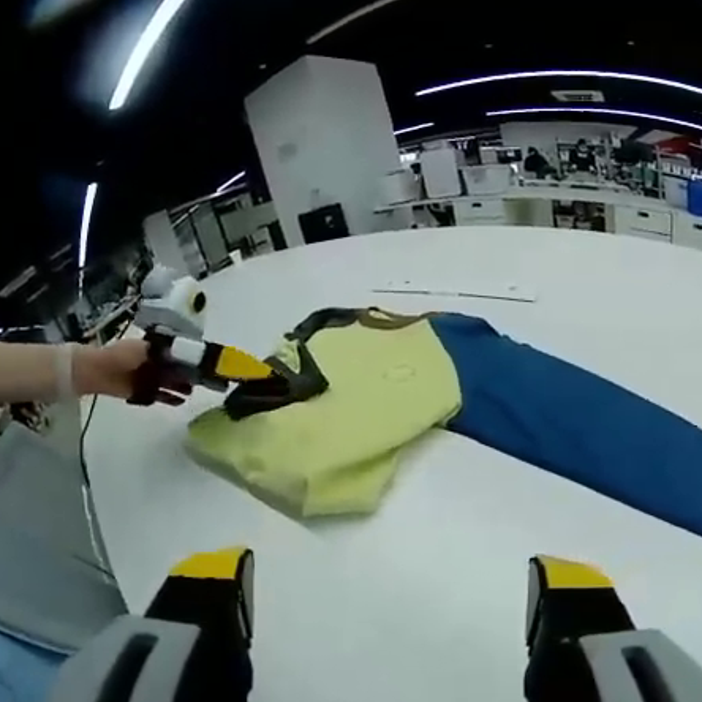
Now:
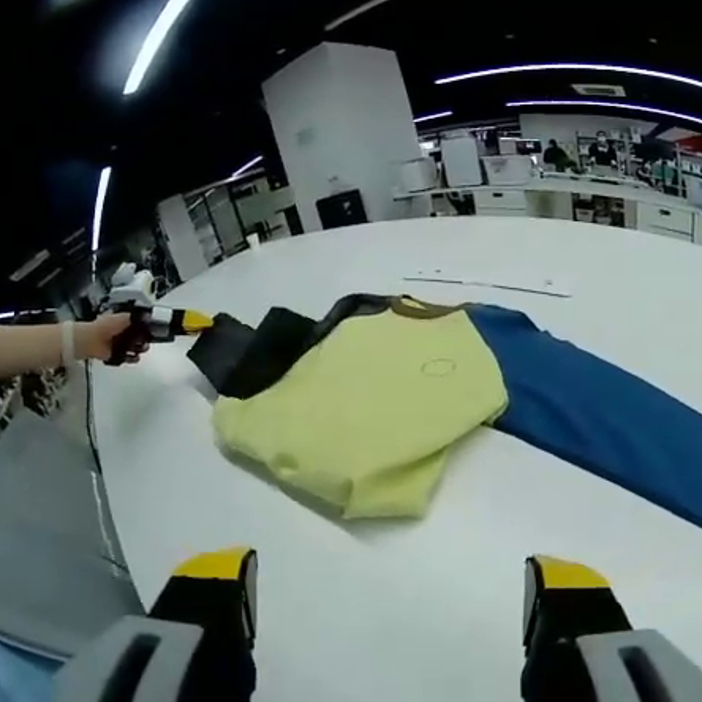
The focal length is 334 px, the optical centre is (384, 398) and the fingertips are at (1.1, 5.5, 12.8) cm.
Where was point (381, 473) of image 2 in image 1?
[336, 472]
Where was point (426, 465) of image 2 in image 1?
[378, 464]
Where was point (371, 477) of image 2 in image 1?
[326, 476]
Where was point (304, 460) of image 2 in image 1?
[270, 463]
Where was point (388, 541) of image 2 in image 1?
[345, 537]
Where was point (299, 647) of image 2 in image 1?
[283, 648]
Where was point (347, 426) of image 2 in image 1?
[309, 431]
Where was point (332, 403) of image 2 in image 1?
[298, 411]
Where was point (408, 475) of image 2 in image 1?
[361, 473]
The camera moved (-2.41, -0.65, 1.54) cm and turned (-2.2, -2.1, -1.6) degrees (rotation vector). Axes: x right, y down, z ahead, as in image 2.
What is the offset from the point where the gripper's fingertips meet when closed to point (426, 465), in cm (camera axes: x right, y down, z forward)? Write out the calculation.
In image 1: (378, 464)
Lens distortion: small
With the camera's turn undone = (378, 464) rotated by (2.2, 2.1, 1.6) degrees = (389, 451)
Parallax in x = 389 - 426 = -37 px
Pixels from centre = 389 - 384 = 5 px
Depth = (focal length × move right - pixels from centre × move ahead) / parallax = (334 × (-2.41) - 5 × 1.54) / (-37) = (-804.94 - 7.7) / (-37) = -812.64 / (-37) = 22.0 cm
Right of the camera = (x - centre x) × depth / focal length = (426 - 384) × 22.0 / 334 = 2.8 cm
Down from the camera = (y - centre y) × depth / focal length = (465 - 398) × 22.0 / 334 = 4.4 cm
From the fingertips = (right, down, depth) - fingertips = (2.8, 4.4, 22.0) - (1.1, 5.5, 12.8) = (1.7, -1.1, 9.2) cm
Between the fingers? no
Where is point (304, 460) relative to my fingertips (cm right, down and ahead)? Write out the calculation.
In image 1: (270, 463)
Lens distortion: too large to triangulate
Depth by eye ≈ 23.3 cm
Right of the camera ≈ -5.8 cm
Down from the camera ≈ 4.5 cm
From the fingertips = (right, down, depth) - fingertips = (-5.8, 4.5, 23.3) - (1.1, 5.5, 12.8) = (-6.9, -1.0, 10.5) cm
Between the fingers? no
